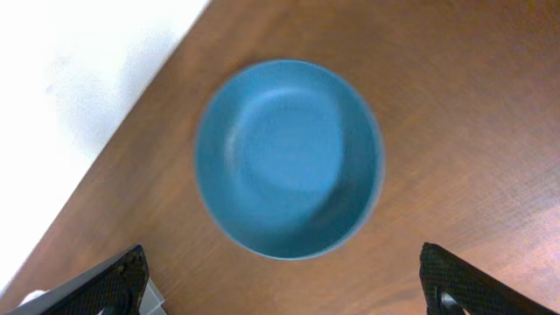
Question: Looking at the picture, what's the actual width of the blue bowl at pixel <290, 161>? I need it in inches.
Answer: Roughly 7.8 inches.

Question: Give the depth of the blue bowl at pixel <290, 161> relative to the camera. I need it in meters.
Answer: Roughly 0.329 meters.

